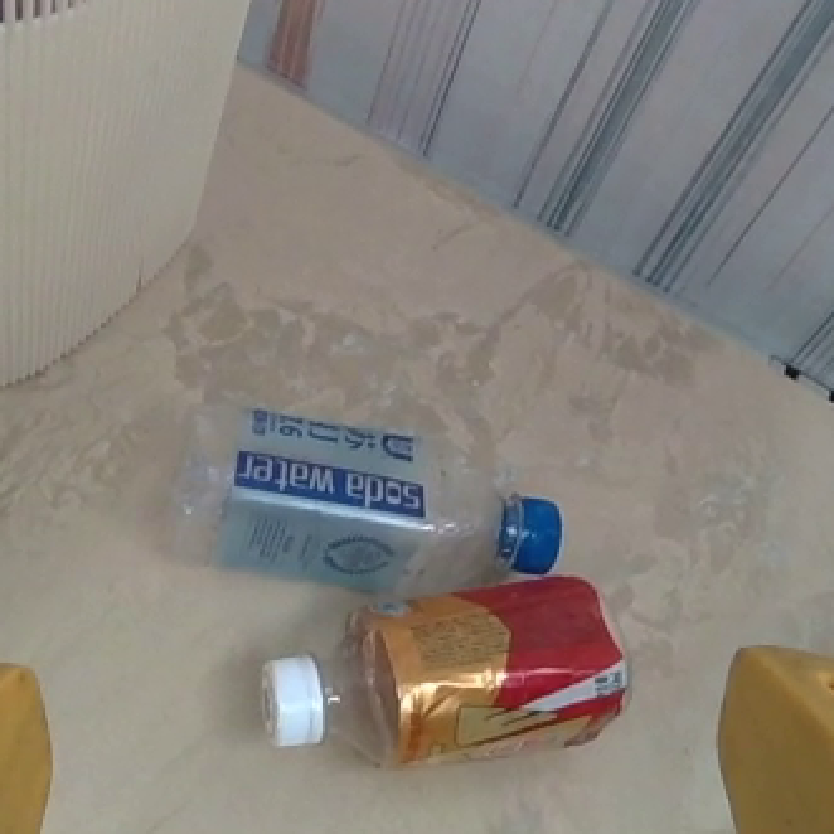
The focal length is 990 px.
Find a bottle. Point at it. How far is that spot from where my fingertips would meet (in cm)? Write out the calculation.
Where the fingertips would meet: pixel (376, 697), depth: about 9.4 cm
Bottle: pixel (419, 686), depth: about 34.0 cm
Ahead = object depth - fingertip depth = 34.0 - 9.4 = 24.6 cm
Right of the fingertips: about 1.7 cm
Down from the fingertips: about 8.6 cm
Total distance = sqrt(ahead^2 + right^2 + down^2) = sqrt(24.6^2 + 1.7^2 + 8.6^2) = 26.1 cm
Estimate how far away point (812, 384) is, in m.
0.606
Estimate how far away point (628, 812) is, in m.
0.386
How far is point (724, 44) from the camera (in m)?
0.549
